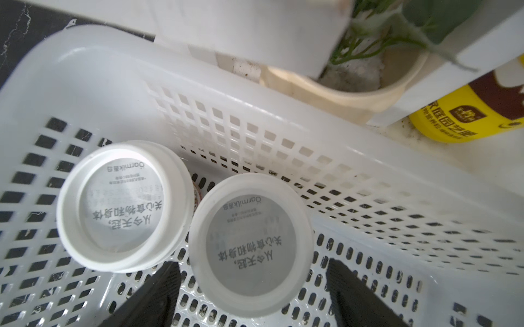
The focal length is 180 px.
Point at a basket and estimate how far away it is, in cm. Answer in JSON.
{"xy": [127, 64], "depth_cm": 9.7}
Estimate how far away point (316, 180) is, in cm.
12.0
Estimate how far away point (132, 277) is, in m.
0.168
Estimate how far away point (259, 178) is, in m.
0.104
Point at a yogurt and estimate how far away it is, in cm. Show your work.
Location: (251, 226)
Edges: (189, 231), (311, 258)
Size in pixels = √((311 - 189)² + (258 - 231)²) = 125 px
True size ≈ 6.6 cm
Depth = focal length · true size / size in pixels = 180 · 6.6 / 125 = 9.5 cm
